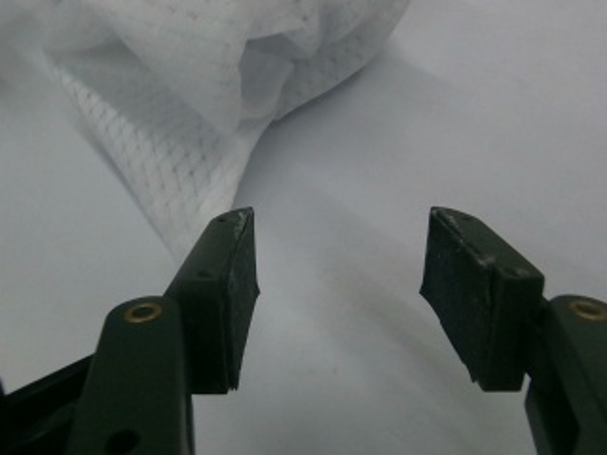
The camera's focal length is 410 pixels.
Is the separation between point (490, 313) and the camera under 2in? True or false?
false
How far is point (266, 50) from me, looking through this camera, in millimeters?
155mm
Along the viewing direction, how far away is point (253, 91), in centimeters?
15.8cm
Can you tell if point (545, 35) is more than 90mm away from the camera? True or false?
true
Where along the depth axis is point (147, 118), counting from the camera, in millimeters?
178mm
